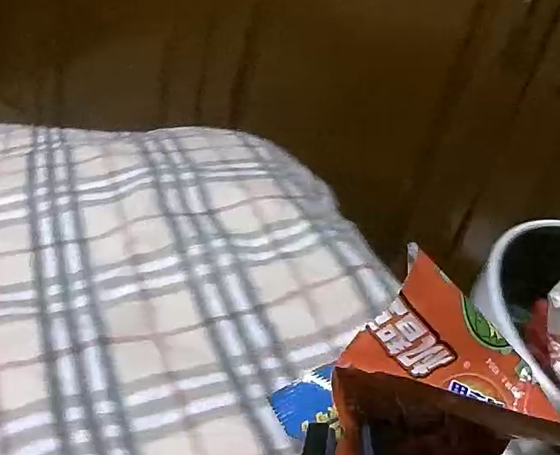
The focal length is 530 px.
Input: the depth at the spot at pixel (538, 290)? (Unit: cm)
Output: roughly 34.7 centimeters
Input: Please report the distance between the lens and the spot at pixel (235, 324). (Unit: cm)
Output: roughly 24.5 centimeters
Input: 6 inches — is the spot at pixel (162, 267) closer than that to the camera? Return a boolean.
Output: false
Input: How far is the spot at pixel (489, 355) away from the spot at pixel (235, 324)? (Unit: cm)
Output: roughly 15.0 centimeters
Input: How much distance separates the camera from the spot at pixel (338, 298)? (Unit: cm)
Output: roughly 26.0 centimeters
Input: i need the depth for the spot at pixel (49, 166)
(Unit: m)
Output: roughly 0.319 meters
